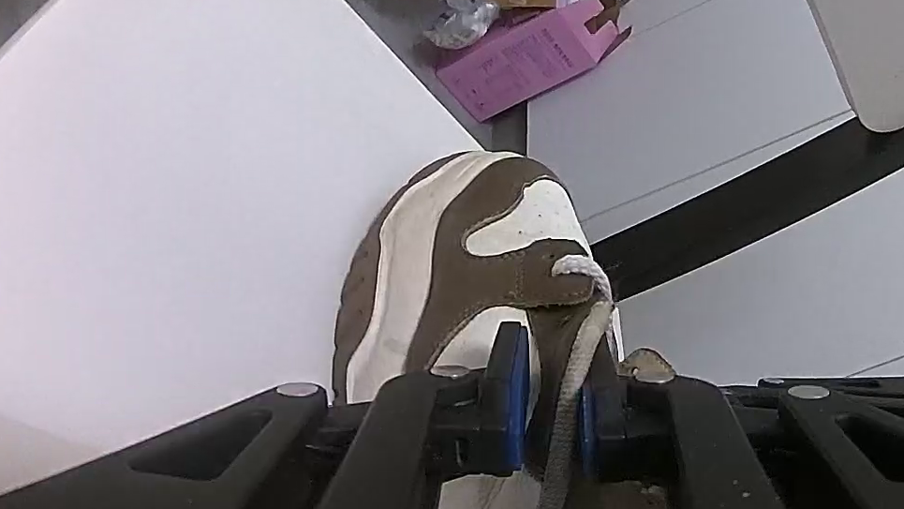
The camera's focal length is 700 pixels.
1. Give me the direct distance from the pink box at (514, 63) to the shoe at (478, 245). Give it in centimetres. Just the number.
99.1
2. How far away from the viewer does the pink box at (514, 63) sit (centimetres)? Just the number.
117.4
3. Please, the length of the pink box at (514, 63) (centimetres)? Just the number.
31.3
4. How far does the camera sit from the shoe at (478, 245) (centimetres)? Just the number.
20.6
